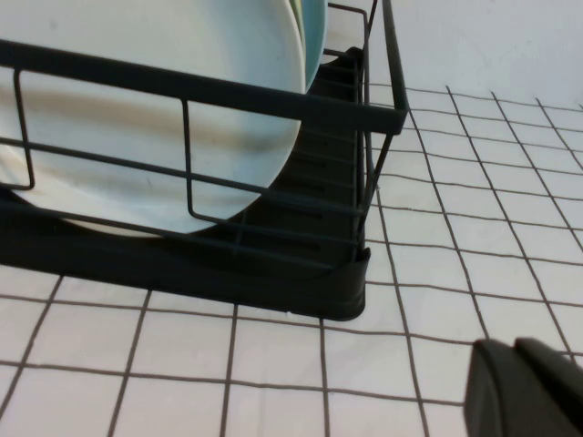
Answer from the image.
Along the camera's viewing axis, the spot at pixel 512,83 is 0.653 m out.
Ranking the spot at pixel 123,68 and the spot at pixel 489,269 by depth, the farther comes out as the spot at pixel 489,269.
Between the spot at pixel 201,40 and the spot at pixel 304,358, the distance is 0.187 m.
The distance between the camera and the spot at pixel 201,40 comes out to 0.293 m.
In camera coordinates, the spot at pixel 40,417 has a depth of 0.273 m.
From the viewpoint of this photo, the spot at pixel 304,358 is 0.324 m away.
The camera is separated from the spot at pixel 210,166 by 0.319 m.
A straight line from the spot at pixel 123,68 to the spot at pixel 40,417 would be 0.174 m long.
